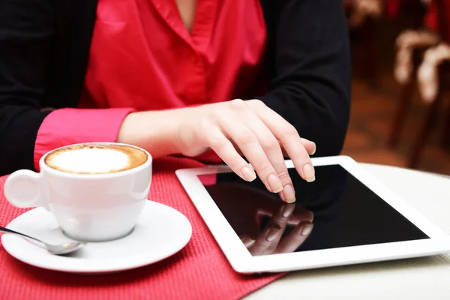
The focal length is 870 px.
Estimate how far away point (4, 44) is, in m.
0.97
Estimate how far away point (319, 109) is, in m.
1.00
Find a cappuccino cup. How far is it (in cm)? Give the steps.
Pixel: (87, 189)
Edges: (4, 190), (148, 187)
Span in pixels = sqrt((148 - 4)**2 + (190 - 187)**2) = 144 px
True span ~ 11.3 cm
Depth = focal length * true span / span in pixels = 870 * 11.3 / 144 = 68.3 cm
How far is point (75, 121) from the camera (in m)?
0.90
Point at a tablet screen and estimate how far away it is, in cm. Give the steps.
Pixel: (308, 214)
Edges: (216, 203), (427, 237)
Span in pixels = sqrt((427 - 216)**2 + (237 - 203)**2) = 214 px
True span ~ 18.4 cm
Depth = focal length * true span / span in pixels = 870 * 18.4 / 214 = 74.8 cm
